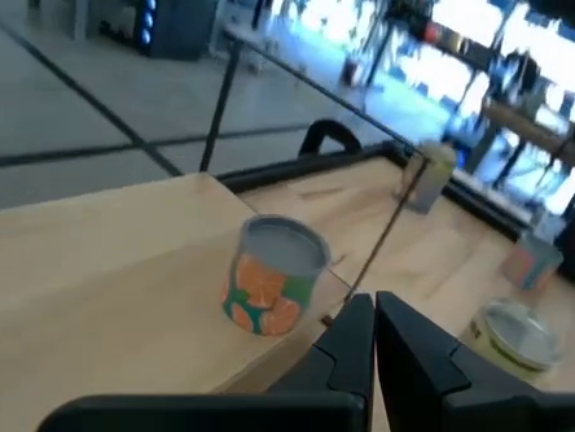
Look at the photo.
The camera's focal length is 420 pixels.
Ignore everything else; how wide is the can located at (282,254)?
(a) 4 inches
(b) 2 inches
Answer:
b
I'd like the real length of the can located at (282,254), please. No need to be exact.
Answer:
3 inches.
